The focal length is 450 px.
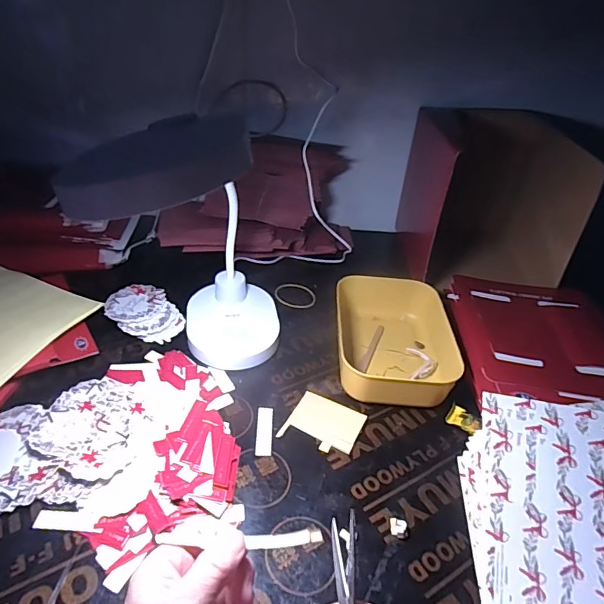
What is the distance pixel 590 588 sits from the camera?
34.6 centimetres

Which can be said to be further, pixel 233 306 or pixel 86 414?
pixel 233 306

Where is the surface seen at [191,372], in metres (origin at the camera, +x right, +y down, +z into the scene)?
(-0.132, 0.084, 0.534)

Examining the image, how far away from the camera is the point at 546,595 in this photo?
0.347 meters

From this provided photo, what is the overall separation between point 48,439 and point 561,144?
2.681ft

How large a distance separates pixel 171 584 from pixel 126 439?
19.4 centimetres

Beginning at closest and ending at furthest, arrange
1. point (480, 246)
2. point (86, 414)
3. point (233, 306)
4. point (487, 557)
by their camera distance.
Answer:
point (487, 557), point (86, 414), point (233, 306), point (480, 246)

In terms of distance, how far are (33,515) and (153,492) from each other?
103 mm

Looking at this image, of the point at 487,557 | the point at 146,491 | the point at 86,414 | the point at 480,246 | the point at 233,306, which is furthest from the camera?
the point at 480,246

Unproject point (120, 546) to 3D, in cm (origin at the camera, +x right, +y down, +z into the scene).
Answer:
(-15.4, 20.7, 38.0)

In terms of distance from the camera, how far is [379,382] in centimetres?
51.3

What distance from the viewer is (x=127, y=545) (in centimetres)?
38.1

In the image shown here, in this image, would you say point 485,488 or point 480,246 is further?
point 480,246

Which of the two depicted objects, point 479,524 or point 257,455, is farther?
point 257,455

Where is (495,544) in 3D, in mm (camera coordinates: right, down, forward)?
(158, 199, 373)

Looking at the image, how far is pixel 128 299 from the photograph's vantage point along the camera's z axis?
2.022 ft

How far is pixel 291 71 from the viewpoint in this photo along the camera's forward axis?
2.452 feet

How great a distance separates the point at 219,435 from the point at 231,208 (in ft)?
0.850

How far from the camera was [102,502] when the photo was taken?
15.89 inches

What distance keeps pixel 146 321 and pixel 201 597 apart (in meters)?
0.391

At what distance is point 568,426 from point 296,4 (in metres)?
0.667

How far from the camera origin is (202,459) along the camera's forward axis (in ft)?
1.434

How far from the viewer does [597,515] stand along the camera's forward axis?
1.233ft
